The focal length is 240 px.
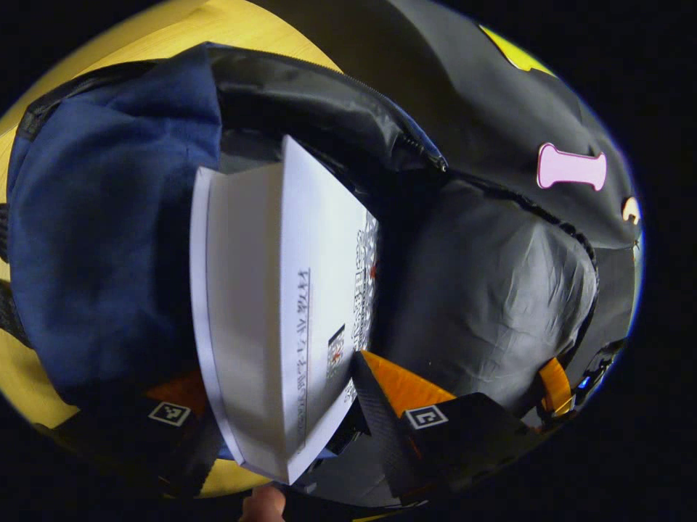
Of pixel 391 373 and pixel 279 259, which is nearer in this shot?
pixel 279 259

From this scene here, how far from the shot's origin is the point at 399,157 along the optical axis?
0.16 metres

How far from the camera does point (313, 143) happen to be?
0.14 m

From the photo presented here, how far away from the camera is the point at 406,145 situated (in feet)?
0.50

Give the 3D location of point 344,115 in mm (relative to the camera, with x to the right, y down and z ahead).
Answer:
(2, -106, 121)

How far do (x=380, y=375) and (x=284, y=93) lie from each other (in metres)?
0.18

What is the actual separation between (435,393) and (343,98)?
7.52 inches

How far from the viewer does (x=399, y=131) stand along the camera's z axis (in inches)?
5.61

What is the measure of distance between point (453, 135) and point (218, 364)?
53.9 cm

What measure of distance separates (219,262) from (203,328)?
0.03 metres

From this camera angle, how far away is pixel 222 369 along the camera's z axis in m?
0.06

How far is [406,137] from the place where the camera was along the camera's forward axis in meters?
0.15

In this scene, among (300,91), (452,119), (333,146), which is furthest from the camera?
(452,119)

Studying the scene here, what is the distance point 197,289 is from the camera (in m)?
0.06

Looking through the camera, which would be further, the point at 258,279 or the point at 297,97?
the point at 297,97

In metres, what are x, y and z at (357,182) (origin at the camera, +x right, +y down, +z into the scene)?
(0.010, -0.075, 0.183)

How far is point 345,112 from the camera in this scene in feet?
0.39

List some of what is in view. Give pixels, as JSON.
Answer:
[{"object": "blue schoolbag", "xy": [99, 254]}, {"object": "white book", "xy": [281, 304]}]
